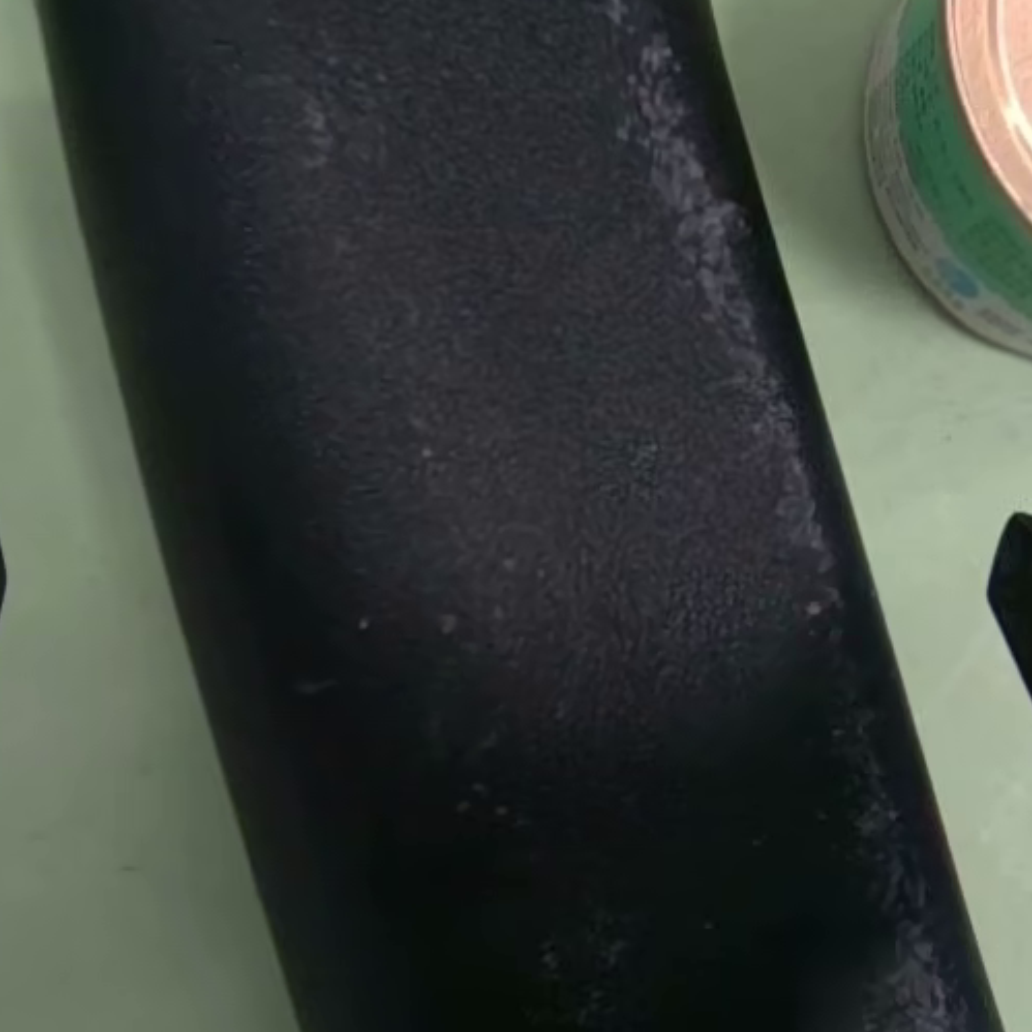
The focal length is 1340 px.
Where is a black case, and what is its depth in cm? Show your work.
Position in the image: (551, 685)
Opposite edges: (203, 689), (846, 500)
Size in pixels = sqrt((846 - 203)**2 + (689 - 500)**2) = 670 px
True size ~ 6.8 cm
Depth = focal length * true size / size in pixels = 1340 * 6.8 / 670 = 13.6 cm
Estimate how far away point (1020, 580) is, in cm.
12.0
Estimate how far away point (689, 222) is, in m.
0.13
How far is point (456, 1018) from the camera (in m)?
0.13
